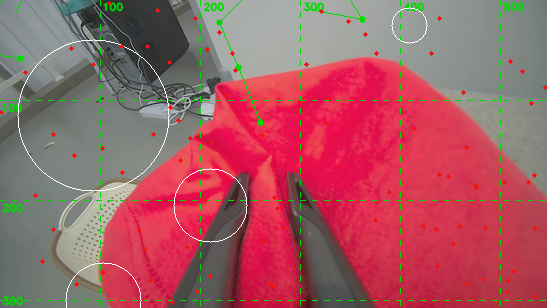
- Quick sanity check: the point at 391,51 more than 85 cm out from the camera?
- no
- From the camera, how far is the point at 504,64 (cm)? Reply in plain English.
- The distance between the camera and the point at 504,64 comes out to 36.1 cm.
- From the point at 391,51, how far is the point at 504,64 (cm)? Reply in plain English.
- The distance from the point at 391,51 to the point at 504,64 is 20.3 cm.
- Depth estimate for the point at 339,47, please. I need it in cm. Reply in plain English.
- The estimated depth of the point at 339,47 from the camera is 45.7 cm.
